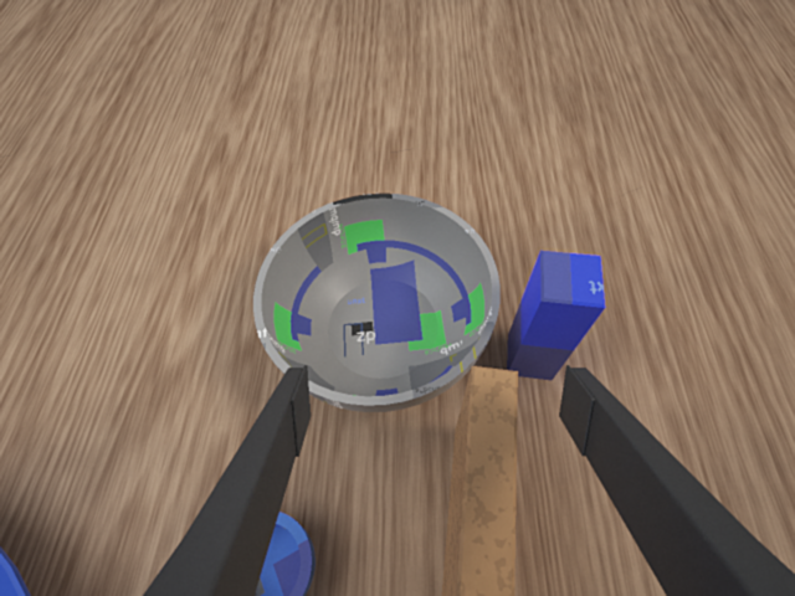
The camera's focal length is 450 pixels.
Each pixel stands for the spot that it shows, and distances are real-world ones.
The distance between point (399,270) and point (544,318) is 8.9 centimetres.
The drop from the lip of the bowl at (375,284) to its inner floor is 3.7 centimetres.
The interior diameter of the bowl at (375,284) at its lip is 9.2 centimetres.
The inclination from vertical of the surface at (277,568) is 90°.
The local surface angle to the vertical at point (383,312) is 90°.
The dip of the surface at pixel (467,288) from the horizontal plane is 59°.
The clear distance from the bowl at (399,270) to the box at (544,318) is 0.9 centimetres.
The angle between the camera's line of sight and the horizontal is 60°.
